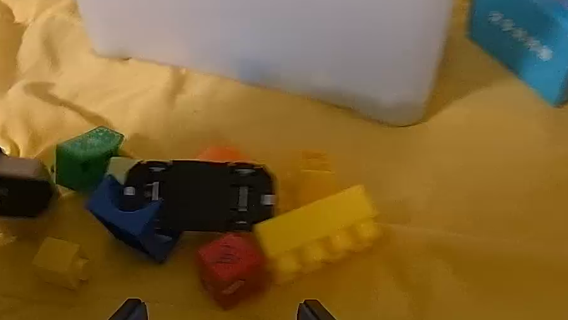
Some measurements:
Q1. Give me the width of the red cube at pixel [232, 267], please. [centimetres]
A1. 2.7 centimetres

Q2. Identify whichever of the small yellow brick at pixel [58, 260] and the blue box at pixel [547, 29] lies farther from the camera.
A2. The blue box is deeper.

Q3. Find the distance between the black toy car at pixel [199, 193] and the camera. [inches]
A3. 7.7 inches or so.

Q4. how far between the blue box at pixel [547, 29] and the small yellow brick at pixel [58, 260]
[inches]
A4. Around 12.6 inches, point to point.

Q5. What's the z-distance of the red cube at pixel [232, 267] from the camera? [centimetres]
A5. It's about 18.1 centimetres away.

